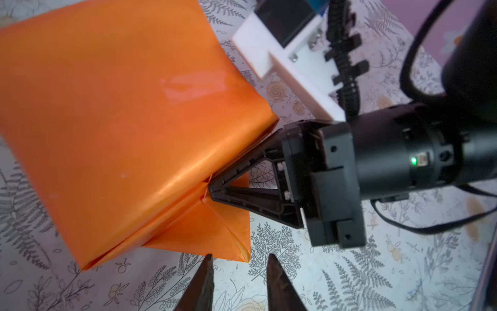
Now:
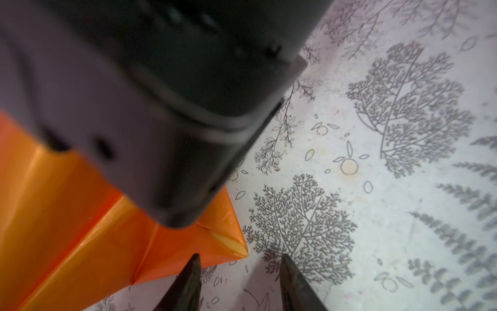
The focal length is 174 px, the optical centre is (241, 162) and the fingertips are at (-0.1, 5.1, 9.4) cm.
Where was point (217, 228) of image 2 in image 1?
[236, 235]
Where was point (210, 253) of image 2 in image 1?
[221, 248]
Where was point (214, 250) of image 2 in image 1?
[225, 248]
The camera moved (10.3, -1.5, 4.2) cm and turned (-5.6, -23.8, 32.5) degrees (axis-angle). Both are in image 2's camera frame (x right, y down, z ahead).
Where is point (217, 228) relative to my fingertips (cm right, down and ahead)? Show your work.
In image 1: (236, 235)
Lens distortion: small
Corrected for the turn = (236, 235) rotated by (5.6, 23.8, -32.5) degrees = (347, 193)
Parallax in x = 347 − 217 = 130 px
Pixels from centre = 347 − 241 = 106 px
Depth = (focal length × move right − pixels from centre × move ahead) / parallax = (174 × 10.3 − 106 × 4.2) / 130 = (1792.2 − 445.2) / 130 = 1347 / 130 = 10.4 cm
Right of the camera ≈ -1.4 cm
Down from the camera ≈ 3.6 cm
Offset = (right, down, depth) − fingertips = (-1.4, 3.6, 10.4) − (-0.1, 5.1, 9.4) = (-1.3, -1.5, 1.0) cm
Between the fingers? maybe
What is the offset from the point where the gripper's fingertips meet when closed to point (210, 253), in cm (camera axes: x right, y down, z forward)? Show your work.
In image 1: (221, 248)
Lens distortion: small
Corrected for the turn = (221, 248) rotated by (5.6, 23.8, -32.5) degrees = (339, 212)
Parallax in x = 339 − 210 = 129 px
Pixels from centre = 339 − 241 = 98 px
Depth = (focal length × move right − pixels from centre × move ahead) / parallax = (174 × 10.3 − 98 × 4.2) / 129 = (1792.2 − 411.6) / 129 = 1380.6 / 129 = 10.7 cm
Right of the camera ≈ -1.9 cm
Down from the camera ≈ 5.1 cm
Offset = (right, down, depth) − fingertips = (-1.9, 5.1, 10.7) − (-0.1, 5.1, 9.4) = (-1.8, 0.0, 1.3) cm
Between the fingers? maybe
